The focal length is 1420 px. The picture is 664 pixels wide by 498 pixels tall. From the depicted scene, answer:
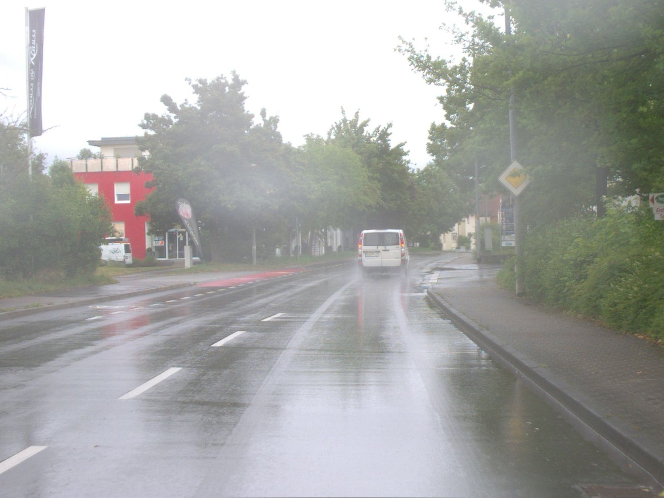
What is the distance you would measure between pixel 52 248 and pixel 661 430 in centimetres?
2941

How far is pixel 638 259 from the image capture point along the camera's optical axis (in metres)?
21.5

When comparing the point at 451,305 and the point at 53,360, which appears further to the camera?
the point at 53,360

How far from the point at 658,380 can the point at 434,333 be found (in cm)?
1759

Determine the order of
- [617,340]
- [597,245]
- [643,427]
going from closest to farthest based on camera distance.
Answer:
[643,427], [617,340], [597,245]

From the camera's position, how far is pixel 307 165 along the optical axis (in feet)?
244

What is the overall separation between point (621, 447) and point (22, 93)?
27944mm

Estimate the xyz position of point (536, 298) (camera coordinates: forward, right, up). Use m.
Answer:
(30.17, 4.33, -1.04)

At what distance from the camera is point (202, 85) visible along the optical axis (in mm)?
69148

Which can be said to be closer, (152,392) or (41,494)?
(41,494)

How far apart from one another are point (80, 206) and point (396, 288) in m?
18.1

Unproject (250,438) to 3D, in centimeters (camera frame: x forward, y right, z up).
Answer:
(1061, -60, -140)

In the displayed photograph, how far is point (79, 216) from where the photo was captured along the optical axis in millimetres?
37928

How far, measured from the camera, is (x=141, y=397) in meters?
13.3

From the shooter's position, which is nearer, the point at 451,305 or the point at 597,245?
the point at 597,245

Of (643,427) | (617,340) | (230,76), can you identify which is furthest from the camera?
(230,76)

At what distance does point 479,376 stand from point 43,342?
42.1ft

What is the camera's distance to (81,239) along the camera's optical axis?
1561 inches

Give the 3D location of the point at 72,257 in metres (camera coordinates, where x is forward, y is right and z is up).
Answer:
(40.41, -7.36, -0.25)

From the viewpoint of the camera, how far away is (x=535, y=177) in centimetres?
3076

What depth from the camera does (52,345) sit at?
3762cm

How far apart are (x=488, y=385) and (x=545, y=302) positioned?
329 centimetres

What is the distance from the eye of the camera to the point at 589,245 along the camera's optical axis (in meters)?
25.3
